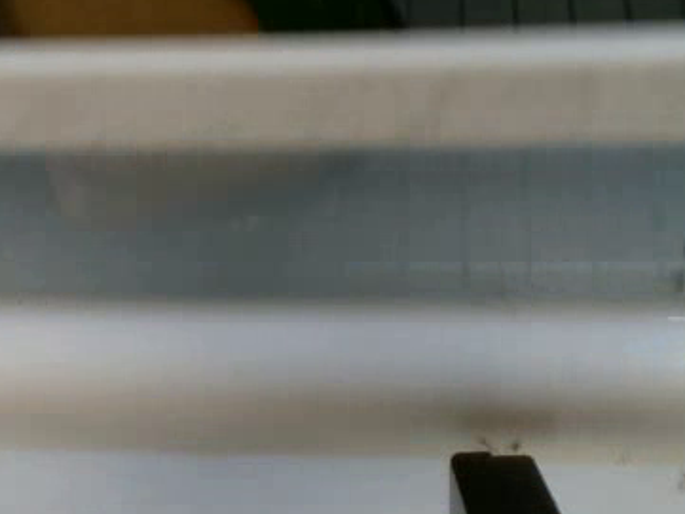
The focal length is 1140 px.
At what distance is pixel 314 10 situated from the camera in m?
0.472

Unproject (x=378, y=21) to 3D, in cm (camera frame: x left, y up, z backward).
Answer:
(-1.4, 9.3, -46.3)

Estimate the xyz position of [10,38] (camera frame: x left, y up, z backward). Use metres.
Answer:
(0.116, 0.077, -0.405)

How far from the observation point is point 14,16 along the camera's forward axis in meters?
0.403

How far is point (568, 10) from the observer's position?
22.51 inches

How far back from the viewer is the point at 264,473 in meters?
0.440

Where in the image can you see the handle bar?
(253, 351)

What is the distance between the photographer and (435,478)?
43.4cm

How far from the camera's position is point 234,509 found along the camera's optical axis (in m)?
0.431

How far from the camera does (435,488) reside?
43.1cm

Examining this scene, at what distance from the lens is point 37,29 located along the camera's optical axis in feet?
1.323
